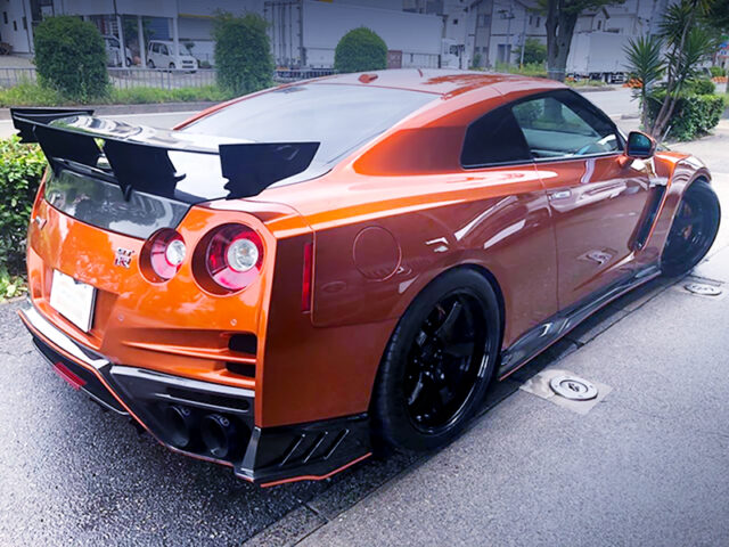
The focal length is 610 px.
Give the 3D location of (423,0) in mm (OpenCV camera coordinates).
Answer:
(3343, -15547, 34781)

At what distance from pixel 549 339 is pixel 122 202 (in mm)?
2003

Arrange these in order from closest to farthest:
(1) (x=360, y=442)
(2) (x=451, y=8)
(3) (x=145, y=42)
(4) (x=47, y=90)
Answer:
(1) (x=360, y=442), (4) (x=47, y=90), (3) (x=145, y=42), (2) (x=451, y=8)

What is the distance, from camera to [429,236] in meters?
2.07

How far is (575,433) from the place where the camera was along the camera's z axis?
2.59 metres

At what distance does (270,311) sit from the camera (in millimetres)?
1681

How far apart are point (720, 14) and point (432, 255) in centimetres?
1643

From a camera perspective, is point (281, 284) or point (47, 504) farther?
point (47, 504)

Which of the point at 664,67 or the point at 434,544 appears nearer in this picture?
the point at 434,544

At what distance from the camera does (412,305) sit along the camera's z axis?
6.77 ft

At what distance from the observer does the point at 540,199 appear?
2.58 meters

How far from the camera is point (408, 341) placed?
2068 millimetres

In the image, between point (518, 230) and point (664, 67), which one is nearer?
point (518, 230)

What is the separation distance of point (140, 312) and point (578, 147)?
235 centimetres

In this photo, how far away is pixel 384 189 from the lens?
205cm

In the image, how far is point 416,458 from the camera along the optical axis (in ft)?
7.84

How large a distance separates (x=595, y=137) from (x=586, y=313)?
95cm

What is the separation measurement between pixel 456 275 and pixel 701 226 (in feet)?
10.2

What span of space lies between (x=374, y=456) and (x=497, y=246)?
36.3 inches

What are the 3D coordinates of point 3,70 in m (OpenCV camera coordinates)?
(-11.20, -6.31, 18.95)

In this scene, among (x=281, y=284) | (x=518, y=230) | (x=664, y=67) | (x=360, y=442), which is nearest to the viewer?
(x=281, y=284)

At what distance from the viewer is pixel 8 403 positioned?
267cm

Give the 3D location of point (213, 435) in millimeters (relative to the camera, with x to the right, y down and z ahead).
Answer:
(-461, 496, 1865)
